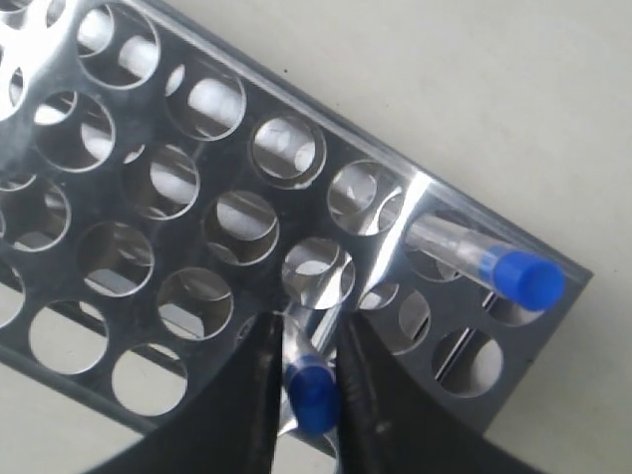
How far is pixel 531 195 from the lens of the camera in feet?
0.76

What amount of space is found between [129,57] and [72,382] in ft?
0.30

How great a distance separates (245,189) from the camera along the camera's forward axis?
0.451ft

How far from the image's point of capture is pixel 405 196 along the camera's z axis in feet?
0.46

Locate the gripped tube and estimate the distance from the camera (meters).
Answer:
(313, 395), 0.097 meters

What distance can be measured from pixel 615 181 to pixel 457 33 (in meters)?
0.10

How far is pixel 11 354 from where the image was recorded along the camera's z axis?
14.1 centimetres

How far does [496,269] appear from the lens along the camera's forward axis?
112 millimetres

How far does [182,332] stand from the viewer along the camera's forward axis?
146 mm

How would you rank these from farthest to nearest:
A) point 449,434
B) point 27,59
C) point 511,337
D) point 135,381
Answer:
point 135,381 > point 511,337 > point 27,59 > point 449,434

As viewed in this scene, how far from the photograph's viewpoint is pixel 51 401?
0.763 ft

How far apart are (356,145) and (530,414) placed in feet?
0.62

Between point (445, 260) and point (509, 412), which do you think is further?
point (509, 412)

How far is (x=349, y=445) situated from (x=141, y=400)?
167mm

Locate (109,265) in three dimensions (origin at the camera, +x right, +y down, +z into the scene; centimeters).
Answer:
(-6.2, 0.9, 14.7)

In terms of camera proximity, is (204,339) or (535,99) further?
(535,99)

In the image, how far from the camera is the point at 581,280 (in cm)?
14.6

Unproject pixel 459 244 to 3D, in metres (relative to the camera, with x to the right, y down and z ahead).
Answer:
(0.037, 0.002, 0.128)
